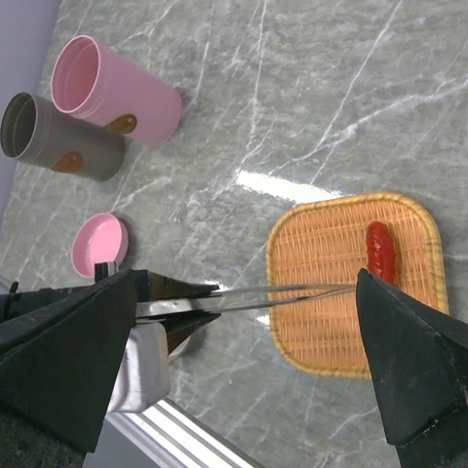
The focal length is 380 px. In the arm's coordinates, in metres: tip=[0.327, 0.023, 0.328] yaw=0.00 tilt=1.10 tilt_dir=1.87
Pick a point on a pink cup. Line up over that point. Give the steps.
Pink cup: pixel (101, 88)
Where the gripper would land: (401, 283)
Error right in the picture ≈ -0.325 m
Error up in the picture ≈ 0.249 m
Picture right, in the arm's axes = (cos(yaw), sin(yaw)) = (cos(0.00), sin(0.00)) = (1.000, 0.000)
Picture up, in the arm's axes = (-sin(yaw), cos(yaw)) = (0.000, 1.000)
Move = error right * picture right + error up * picture up = -0.325 * (1.000, 0.000) + 0.249 * (0.000, 1.000) = (-0.325, 0.249) m
Target = tip + move = (0.327, 0.023) + (-0.325, 0.249) = (0.002, 0.272) m
Length of the move = sqrt((-0.325)^2 + 0.249^2) = 0.409 m
Lined up already (within 0.02 m)? 0.409 >= 0.02, so no
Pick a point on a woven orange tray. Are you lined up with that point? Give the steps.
Woven orange tray: pixel (316, 244)
Where the gripper would land: (401, 283)
Error right in the picture ≈ -0.093 m
Error up in the picture ≈ 0.048 m
Picture right, in the arm's axes = (cos(yaw), sin(yaw)) = (cos(0.00), sin(0.00)) = (1.000, 0.000)
Picture up, in the arm's axes = (-sin(yaw), cos(yaw)) = (0.000, 1.000)
Move = error right * picture right + error up * picture up = -0.093 * (1.000, 0.000) + 0.048 * (0.000, 1.000) = (-0.093, 0.048) m
Target = tip + move = (0.327, 0.023) + (-0.093, 0.048) = (0.234, 0.071) m
Length of the move = sqrt((-0.093)^2 + 0.048^2) = 0.105 m
Lined up (within 0.02 m)? 0.105 >= 0.02, so no
